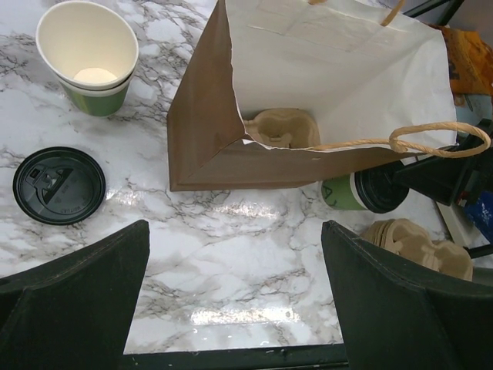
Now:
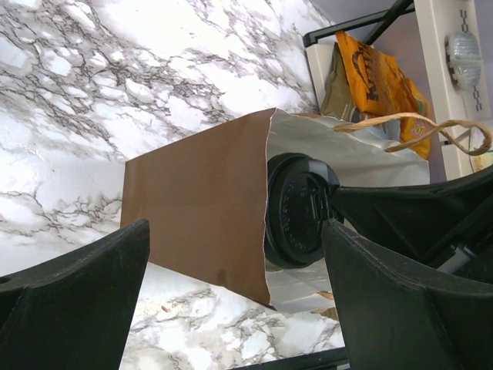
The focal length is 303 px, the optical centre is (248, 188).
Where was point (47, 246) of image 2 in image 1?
[177, 230]
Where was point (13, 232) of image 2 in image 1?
[155, 219]
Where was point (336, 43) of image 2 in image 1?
hidden
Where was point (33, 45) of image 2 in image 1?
[157, 81]
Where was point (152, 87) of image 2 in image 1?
hidden
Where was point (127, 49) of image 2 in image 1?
hidden
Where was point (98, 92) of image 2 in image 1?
hidden
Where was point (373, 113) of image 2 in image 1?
[457, 93]
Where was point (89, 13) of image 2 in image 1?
[191, 50]
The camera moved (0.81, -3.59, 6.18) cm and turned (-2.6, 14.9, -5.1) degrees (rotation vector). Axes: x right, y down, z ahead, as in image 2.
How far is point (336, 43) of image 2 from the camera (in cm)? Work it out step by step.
Match in image 1: hidden, so can't triangulate
Estimated depth ~ 62.3 cm
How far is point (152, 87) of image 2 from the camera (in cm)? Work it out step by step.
Match in image 1: hidden, so can't triangulate
Estimated depth ~ 40.4 cm
